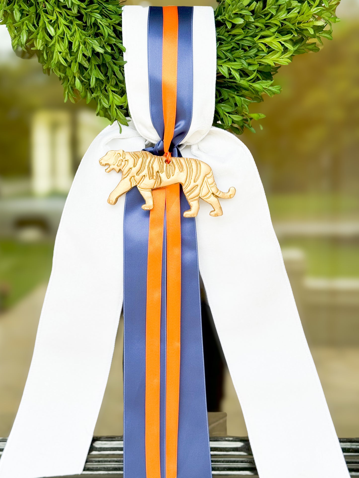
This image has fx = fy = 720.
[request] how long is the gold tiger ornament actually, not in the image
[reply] About 145 mm
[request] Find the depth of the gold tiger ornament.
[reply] About 754 mm
